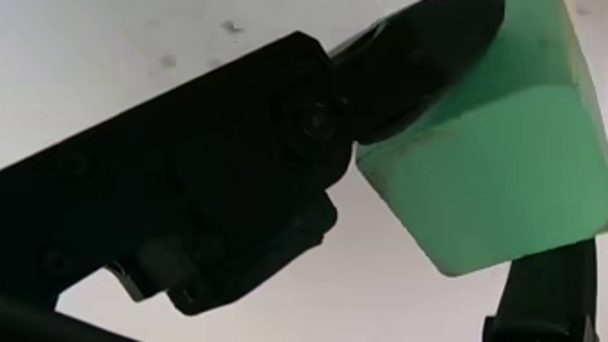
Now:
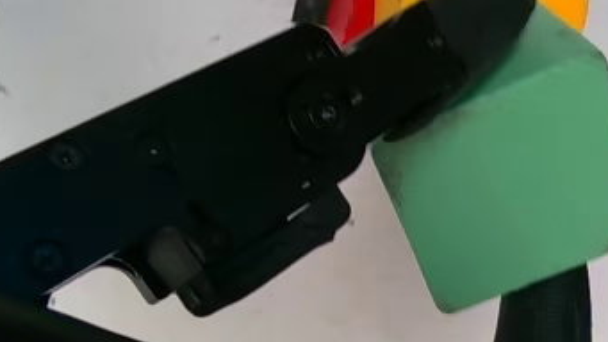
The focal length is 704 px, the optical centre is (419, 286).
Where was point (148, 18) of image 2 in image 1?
out of view
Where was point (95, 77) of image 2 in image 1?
out of view
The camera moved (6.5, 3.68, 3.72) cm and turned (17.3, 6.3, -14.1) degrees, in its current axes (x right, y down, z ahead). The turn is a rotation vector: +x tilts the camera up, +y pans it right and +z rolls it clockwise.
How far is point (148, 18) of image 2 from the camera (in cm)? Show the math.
Same point in image 1: out of view, so can't triangulate
Depth by eye ≈ 24.7 cm
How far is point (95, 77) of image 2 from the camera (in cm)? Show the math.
Same point in image 1: out of view, so can't triangulate
Depth by eye ≈ 25.6 cm
